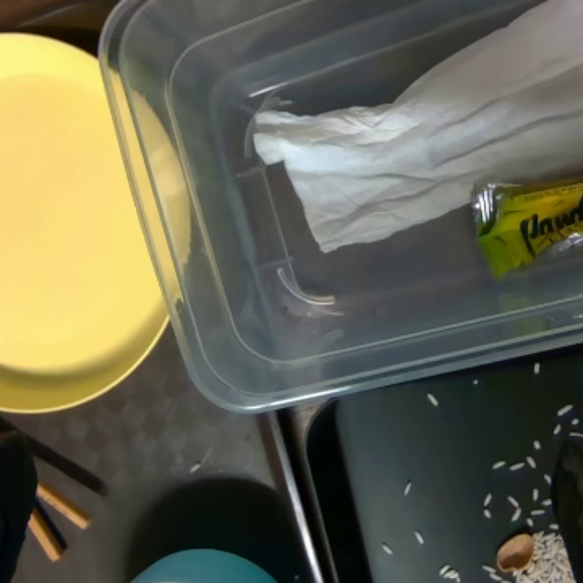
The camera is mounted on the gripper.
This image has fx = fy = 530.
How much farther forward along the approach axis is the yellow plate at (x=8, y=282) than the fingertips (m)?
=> Approx. 0.184 meters.
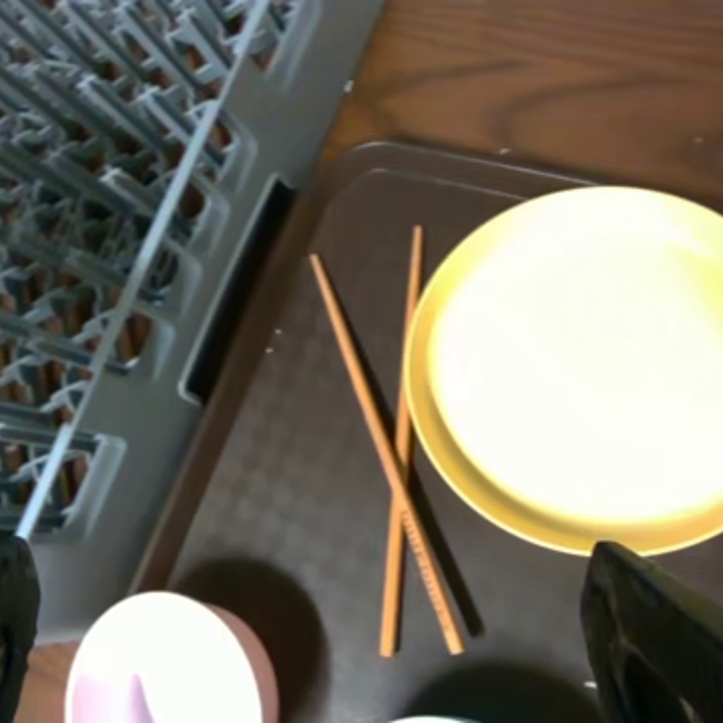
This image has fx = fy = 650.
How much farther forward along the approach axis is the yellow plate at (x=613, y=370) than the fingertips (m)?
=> Approx. 0.227 meters.
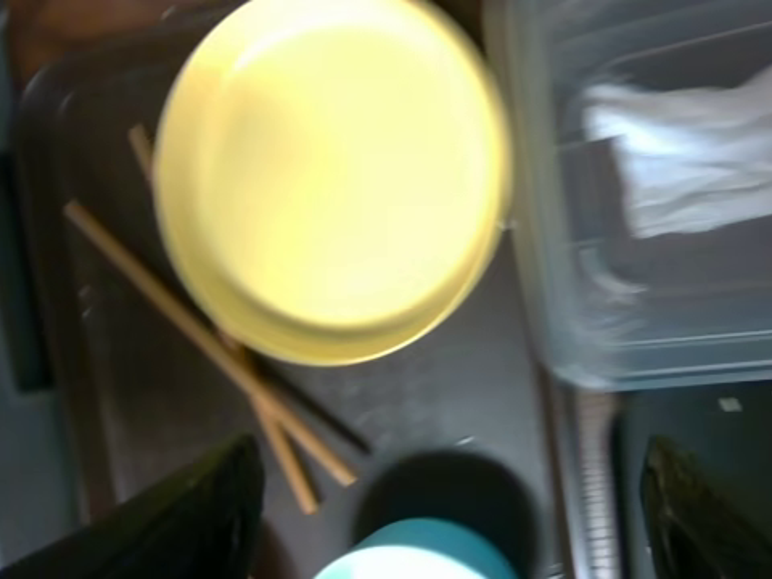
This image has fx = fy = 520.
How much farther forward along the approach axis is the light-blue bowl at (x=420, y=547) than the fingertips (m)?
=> Approx. 0.093 meters.
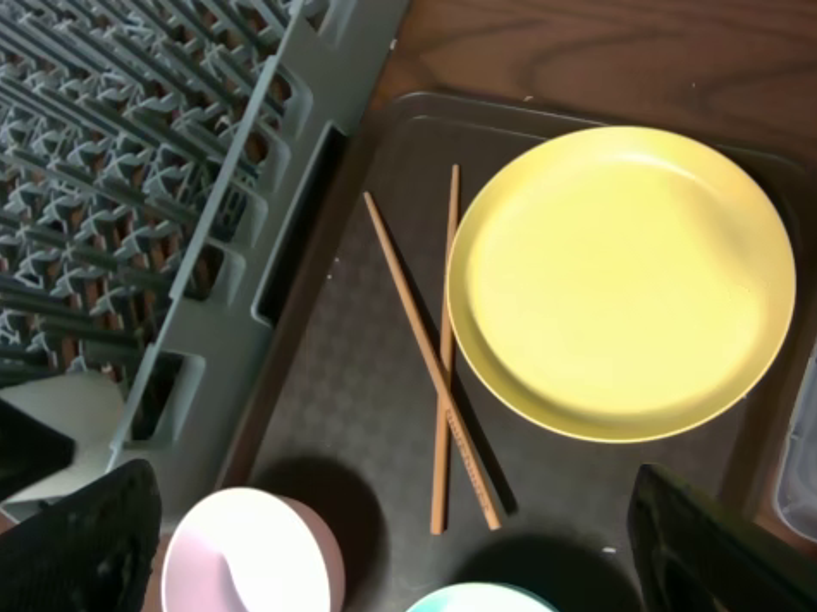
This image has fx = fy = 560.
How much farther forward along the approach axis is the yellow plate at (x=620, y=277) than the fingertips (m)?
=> Approx. 0.239 meters.
